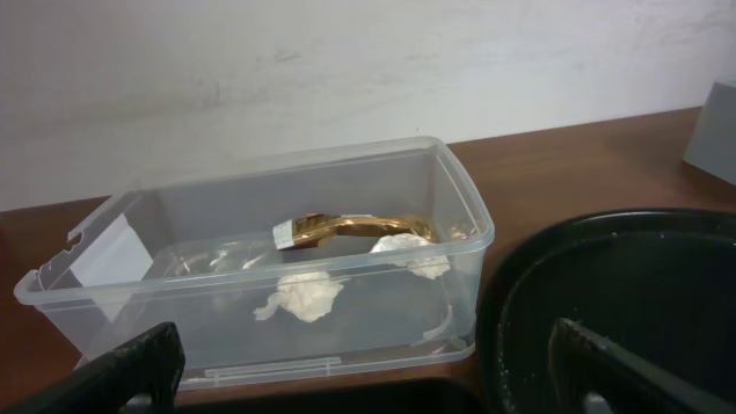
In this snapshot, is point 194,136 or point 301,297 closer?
point 301,297

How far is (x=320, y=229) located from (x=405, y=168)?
107mm

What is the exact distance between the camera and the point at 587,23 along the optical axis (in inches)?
22.16

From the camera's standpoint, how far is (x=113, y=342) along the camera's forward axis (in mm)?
264

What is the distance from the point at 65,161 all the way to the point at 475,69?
0.651 meters

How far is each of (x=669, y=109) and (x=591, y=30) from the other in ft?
0.734

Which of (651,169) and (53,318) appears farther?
(651,169)

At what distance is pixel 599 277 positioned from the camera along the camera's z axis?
330 mm

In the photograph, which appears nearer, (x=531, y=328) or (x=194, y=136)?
(x=531, y=328)

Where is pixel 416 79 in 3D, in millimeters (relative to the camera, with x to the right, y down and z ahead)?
(74, -195, 575)

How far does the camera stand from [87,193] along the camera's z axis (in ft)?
1.992

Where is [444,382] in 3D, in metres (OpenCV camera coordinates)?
(0.045, 0.102, 0.218)

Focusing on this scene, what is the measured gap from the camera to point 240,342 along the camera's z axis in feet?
0.876

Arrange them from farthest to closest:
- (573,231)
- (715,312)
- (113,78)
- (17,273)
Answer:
(113,78), (17,273), (573,231), (715,312)

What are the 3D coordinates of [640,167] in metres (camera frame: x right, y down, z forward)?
(0.362, -0.052, 0.496)

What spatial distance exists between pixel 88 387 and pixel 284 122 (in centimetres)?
55.1

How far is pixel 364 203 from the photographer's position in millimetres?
411

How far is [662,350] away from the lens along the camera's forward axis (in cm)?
26.5

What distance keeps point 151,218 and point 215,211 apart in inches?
2.45

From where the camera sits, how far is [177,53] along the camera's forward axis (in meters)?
0.520

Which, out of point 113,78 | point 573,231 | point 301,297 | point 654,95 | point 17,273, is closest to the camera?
point 301,297

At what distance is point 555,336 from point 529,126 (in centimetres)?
61.3

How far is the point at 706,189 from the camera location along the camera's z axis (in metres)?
0.435
